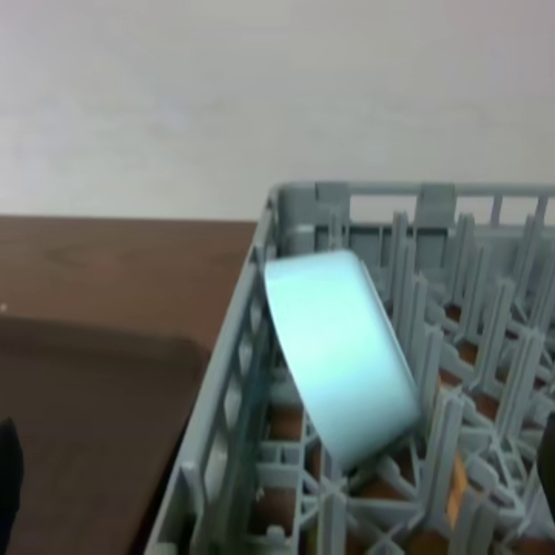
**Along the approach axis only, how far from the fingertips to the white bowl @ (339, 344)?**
4.7 inches.

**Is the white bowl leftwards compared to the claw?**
No.

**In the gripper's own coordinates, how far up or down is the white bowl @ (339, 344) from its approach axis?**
Down 2.0 inches.

